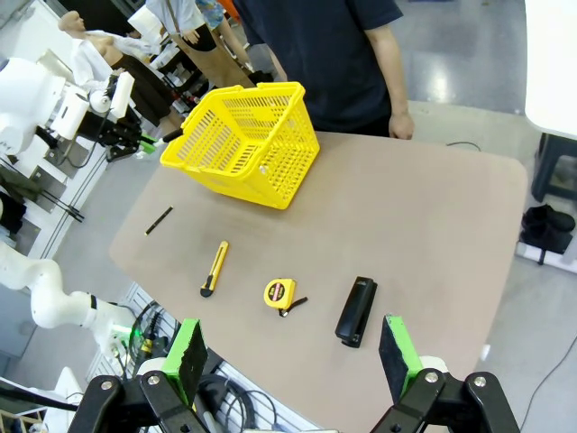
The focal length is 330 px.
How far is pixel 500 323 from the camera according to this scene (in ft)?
3.623

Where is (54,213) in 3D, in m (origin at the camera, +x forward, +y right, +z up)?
(3.552, -3.077, 0.148)

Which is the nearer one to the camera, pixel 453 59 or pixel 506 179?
pixel 506 179

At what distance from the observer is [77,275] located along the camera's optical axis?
3003mm

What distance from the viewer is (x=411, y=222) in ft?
1.937

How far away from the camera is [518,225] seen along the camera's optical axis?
18.88 inches

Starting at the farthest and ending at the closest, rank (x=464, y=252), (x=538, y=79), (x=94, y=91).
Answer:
1. (x=538, y=79)
2. (x=464, y=252)
3. (x=94, y=91)

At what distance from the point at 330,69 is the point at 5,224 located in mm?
4133

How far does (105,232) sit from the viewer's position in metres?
3.067

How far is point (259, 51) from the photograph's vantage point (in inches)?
128.47

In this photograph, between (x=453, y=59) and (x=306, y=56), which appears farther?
(x=453, y=59)

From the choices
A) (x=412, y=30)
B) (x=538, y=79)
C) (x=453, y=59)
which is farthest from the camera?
(x=412, y=30)

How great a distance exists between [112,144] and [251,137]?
47.8 cm

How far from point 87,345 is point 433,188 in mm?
2903

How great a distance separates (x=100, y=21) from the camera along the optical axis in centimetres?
294.6

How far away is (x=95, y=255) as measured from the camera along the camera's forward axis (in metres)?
2.966

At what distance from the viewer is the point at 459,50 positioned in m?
1.964

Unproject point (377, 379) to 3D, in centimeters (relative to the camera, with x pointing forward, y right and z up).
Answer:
(48.4, 14.5, -25.3)

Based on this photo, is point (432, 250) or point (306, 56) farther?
point (306, 56)

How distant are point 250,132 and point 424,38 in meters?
2.155

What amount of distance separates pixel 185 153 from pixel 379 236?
552 mm

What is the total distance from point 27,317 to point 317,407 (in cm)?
412.6

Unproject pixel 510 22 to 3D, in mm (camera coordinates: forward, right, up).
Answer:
(1856, 1815, 1653)
